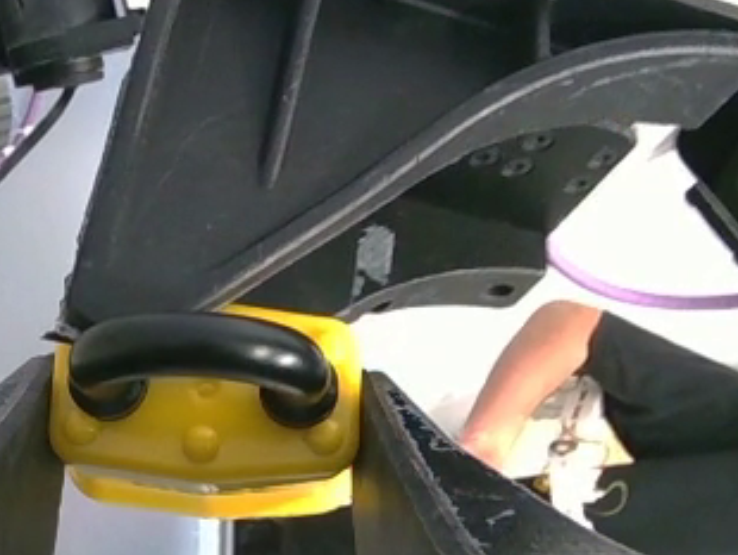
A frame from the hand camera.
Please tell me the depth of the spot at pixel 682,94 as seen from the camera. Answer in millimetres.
168 millimetres.
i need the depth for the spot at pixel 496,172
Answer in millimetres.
209 millimetres.
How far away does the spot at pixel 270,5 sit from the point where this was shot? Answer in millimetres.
148 millimetres.
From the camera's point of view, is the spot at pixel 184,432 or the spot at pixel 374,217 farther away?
The spot at pixel 374,217.
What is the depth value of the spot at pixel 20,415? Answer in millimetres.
112 millimetres.
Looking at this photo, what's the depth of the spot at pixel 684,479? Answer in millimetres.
1035 millimetres.
